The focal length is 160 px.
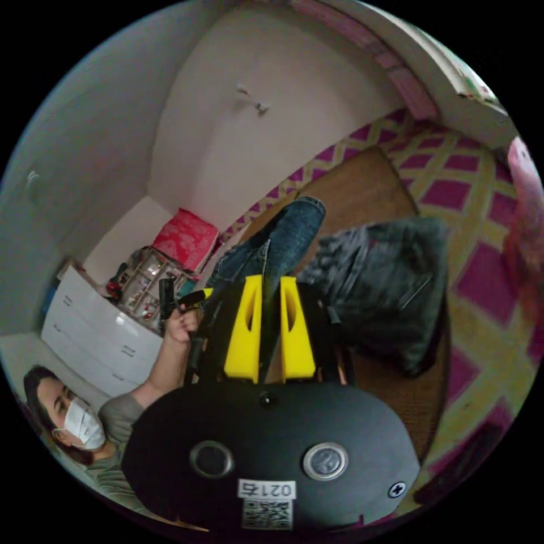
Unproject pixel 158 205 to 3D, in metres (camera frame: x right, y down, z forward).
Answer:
(-2.615, -1.621, 2.934)

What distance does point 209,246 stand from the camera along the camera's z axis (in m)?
2.999

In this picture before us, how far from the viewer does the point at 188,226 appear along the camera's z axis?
2858 millimetres

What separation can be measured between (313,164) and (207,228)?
234.4cm

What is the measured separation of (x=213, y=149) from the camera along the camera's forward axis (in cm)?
165.2

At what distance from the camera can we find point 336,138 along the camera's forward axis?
3.765ft

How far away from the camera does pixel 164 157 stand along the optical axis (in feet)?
6.171

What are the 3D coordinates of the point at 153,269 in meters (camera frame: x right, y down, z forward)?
(-2.361, -0.133, 2.678)

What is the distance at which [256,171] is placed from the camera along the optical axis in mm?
1789

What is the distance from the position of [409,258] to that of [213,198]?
2.800 m

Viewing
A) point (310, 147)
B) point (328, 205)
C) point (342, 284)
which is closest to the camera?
point (342, 284)

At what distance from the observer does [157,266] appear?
2.742 meters

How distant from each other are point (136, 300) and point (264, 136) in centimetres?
331.6

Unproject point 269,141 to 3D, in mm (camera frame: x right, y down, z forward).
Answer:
(-31, -1485, 1410)

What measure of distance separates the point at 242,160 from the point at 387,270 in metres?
2.130

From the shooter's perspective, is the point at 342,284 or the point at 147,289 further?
the point at 147,289

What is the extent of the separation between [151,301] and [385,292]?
11.362 ft

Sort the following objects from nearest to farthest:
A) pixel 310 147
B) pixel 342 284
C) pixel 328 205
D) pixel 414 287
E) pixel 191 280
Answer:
pixel 414 287 → pixel 342 284 → pixel 328 205 → pixel 310 147 → pixel 191 280

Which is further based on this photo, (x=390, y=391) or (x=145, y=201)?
(x=145, y=201)

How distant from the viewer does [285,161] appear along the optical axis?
155.5cm

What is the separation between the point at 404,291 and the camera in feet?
0.732

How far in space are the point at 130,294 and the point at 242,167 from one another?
2.941m

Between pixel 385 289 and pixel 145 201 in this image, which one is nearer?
pixel 385 289
